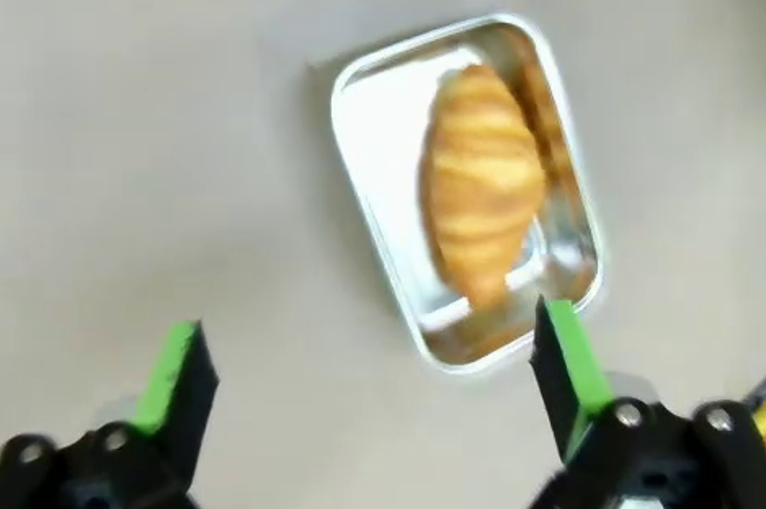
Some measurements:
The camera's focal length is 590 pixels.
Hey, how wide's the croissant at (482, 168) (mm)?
72 mm
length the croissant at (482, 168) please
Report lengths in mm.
148 mm
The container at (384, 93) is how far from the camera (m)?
0.346 m
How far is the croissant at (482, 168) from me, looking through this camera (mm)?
323 mm
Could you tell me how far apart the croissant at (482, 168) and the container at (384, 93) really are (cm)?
7.4 cm
